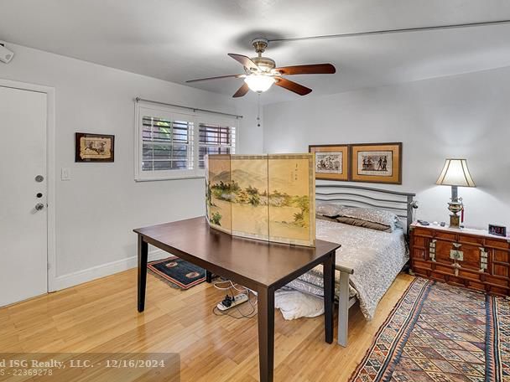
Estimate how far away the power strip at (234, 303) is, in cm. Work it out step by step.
Endpoints: (216, 309), (247, 294)
Real size ≈ 34.0 cm
Size in the image = √((247 - 216)² + (309 - 294)²) = 34 px
Focal length ≈ 270 px
Depth = focal length × real size / size in the image = 270 × 34.0 / 34 = 270.0 cm
